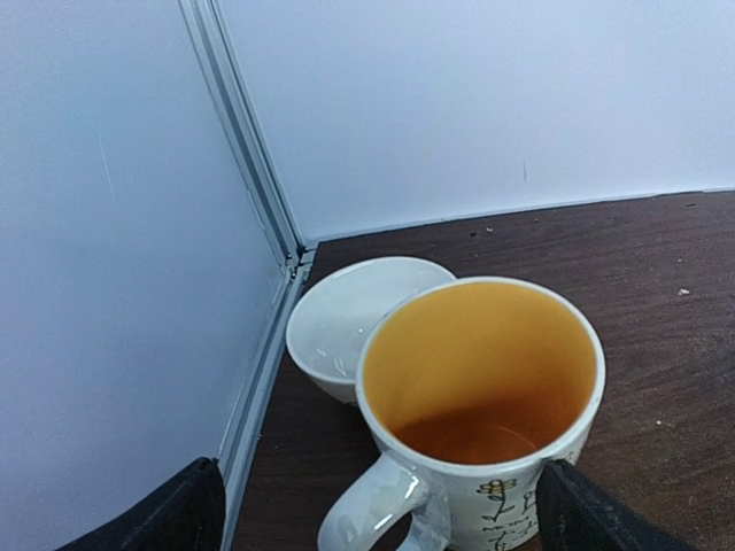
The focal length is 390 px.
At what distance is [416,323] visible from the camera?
163 mm

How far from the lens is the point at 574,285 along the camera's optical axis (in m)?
0.311

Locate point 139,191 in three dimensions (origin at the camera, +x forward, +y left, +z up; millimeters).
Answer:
(253, 183, 74)

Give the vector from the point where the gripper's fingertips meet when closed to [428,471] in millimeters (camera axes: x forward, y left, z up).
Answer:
(11, -14, -1)

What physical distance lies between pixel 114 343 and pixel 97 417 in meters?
0.050

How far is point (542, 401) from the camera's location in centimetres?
17.0

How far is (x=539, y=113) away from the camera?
1.256 feet

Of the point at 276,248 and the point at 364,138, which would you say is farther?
the point at 276,248

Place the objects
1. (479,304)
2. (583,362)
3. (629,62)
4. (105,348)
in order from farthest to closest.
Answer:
1. (629,62)
2. (105,348)
3. (479,304)
4. (583,362)

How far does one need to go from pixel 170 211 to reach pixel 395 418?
0.253 metres

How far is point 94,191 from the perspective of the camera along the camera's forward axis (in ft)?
0.679

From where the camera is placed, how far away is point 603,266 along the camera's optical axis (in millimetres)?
319

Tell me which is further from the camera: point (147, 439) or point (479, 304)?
point (147, 439)

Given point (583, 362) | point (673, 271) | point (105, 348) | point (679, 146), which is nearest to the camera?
point (583, 362)

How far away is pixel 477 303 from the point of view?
0.530 ft

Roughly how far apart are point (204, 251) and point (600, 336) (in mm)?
343

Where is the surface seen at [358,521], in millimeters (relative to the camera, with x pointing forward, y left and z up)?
(105, 6, -73)

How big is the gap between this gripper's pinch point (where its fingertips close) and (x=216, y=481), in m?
0.048

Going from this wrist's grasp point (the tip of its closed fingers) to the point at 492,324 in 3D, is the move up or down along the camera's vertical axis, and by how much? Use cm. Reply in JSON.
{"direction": "up", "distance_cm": 3.7}

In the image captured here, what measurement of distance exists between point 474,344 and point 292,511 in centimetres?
15.5

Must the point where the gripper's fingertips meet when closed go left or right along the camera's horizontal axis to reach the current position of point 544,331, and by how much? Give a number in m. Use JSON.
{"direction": "right", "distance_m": 0.067}

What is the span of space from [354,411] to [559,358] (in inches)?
6.38

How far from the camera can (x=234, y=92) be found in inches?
14.87

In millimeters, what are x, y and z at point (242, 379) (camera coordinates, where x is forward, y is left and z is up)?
(348, 129, -88)

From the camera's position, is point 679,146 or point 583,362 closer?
point 583,362

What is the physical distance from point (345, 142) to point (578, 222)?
279mm

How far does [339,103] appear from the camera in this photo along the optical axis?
15.69 inches
